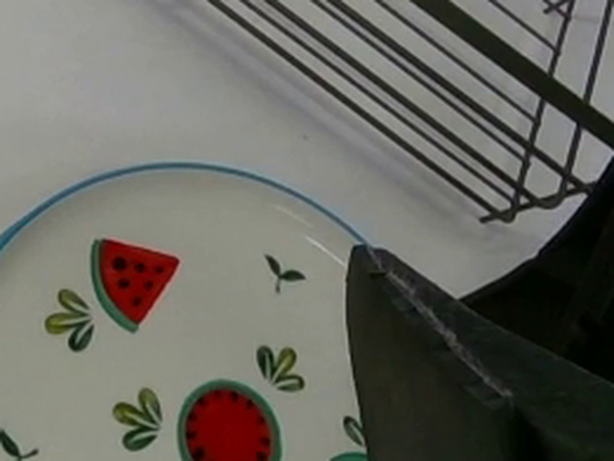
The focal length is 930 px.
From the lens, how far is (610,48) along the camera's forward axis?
59.5 cm

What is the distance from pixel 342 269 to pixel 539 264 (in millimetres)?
119

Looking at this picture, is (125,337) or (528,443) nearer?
(528,443)

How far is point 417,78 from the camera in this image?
48.6cm

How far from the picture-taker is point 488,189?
1.589ft

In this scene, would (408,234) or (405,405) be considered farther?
(408,234)

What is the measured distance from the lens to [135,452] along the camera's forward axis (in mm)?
321

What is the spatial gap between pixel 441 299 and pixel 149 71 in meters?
0.302

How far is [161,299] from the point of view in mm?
352

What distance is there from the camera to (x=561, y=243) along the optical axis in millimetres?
295

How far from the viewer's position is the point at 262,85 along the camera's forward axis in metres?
0.431

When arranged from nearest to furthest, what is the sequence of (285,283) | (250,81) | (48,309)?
(48,309)
(285,283)
(250,81)

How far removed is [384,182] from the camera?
0.448 metres

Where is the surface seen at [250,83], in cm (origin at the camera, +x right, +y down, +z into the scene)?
(-2.7, -6.9, 42.8)

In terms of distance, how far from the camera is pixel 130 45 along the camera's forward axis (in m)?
0.399

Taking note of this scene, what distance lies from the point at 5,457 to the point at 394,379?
8.40 inches

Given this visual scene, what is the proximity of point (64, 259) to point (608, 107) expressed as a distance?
0.361m

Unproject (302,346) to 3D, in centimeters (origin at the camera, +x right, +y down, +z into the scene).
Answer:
(-0.3, 4.6, 38.0)

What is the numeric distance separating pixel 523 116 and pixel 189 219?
0.746 feet

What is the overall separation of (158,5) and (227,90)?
0.051 meters

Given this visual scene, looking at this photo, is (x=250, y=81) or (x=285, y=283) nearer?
(x=285, y=283)

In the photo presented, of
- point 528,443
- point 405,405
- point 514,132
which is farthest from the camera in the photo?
point 514,132

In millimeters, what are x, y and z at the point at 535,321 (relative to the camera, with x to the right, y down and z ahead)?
(71, 28, 308)
